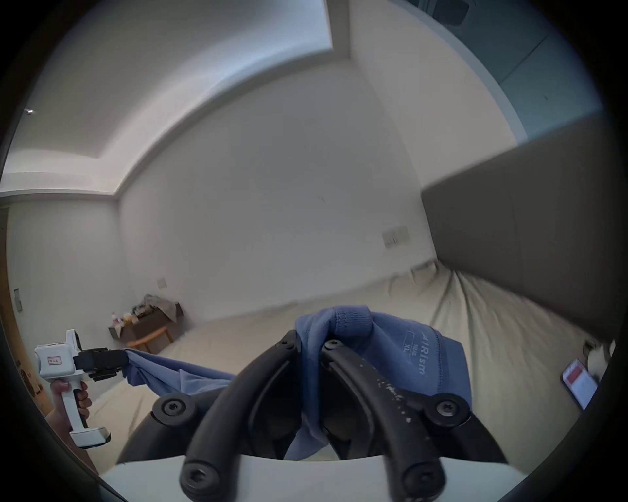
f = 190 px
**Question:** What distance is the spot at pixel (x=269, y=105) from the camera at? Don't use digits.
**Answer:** one hundred seventeen centimetres

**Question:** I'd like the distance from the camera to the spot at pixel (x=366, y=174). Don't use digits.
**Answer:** one hundred thirteen centimetres

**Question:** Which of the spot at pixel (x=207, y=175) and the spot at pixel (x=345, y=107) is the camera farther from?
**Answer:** the spot at pixel (x=207, y=175)

